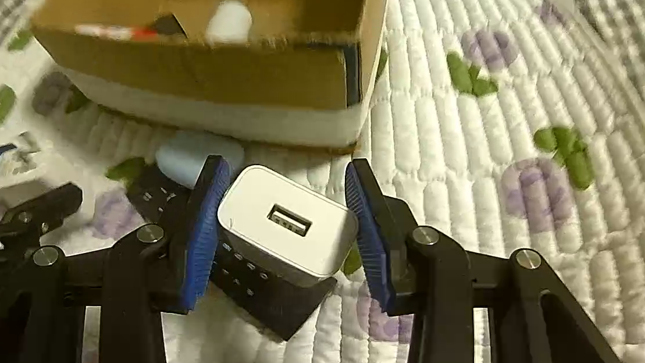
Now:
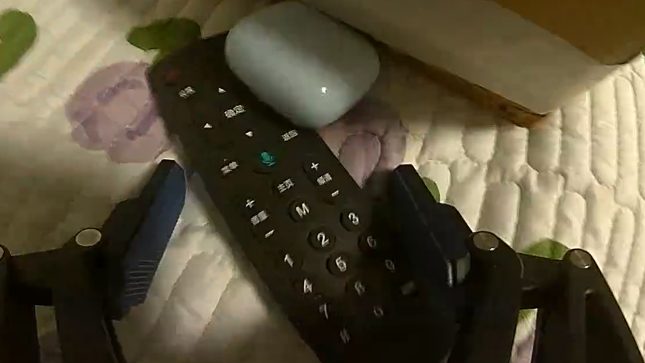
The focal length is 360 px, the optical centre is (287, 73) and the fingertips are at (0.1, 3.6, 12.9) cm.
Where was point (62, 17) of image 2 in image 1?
[63, 171]
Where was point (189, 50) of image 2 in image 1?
[142, 173]
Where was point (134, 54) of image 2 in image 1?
[113, 184]
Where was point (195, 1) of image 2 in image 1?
[136, 143]
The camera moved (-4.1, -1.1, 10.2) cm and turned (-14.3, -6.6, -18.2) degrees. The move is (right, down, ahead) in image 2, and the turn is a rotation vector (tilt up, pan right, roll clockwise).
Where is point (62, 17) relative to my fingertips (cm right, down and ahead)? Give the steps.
Match in image 1: (63, 171)
Lens distortion: too large to triangulate
Depth ≈ 14.5 cm
Right of the camera ≈ -10.7 cm
Down from the camera ≈ -2.6 cm
From the fingertips = (right, down, depth) - fingertips = (-10.7, -2.6, 14.5) - (0.1, 3.6, 12.9) = (-10.8, -6.2, 1.6) cm
If I closed now, would that point be between the fingertips? no
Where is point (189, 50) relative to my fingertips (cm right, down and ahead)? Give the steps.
Match in image 1: (142, 173)
Lens distortion: too large to triangulate
Depth ≈ 13.5 cm
Right of the camera = (x - centre x) * depth / focal length = (189 - 287) * 13.5 / 360 = -3.7 cm
Down from the camera = (y - centre y) * depth / focal length = (50 - 73) * 13.5 / 360 = -0.9 cm
From the fingertips = (right, down, depth) - fingertips = (-3.7, -0.9, 13.5) - (0.1, 3.6, 12.9) = (-3.8, -4.5, 0.6) cm
If I closed now, would that point be between the fingertips? no
